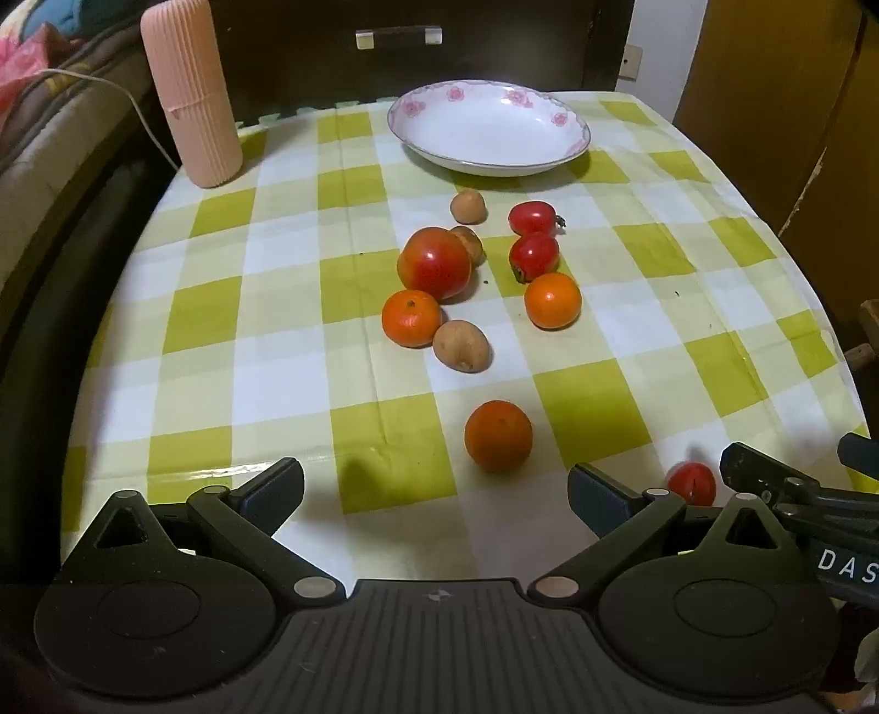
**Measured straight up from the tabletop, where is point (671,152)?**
1.7 centimetres.

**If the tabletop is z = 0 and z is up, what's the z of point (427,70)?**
4.0 centimetres.

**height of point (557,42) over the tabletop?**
8.6 centimetres.

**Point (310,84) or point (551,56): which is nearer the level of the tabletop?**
Point (310,84).

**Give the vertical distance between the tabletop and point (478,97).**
2.4 centimetres.

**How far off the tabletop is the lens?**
19.2 centimetres.

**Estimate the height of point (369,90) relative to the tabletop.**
1.7 centimetres.

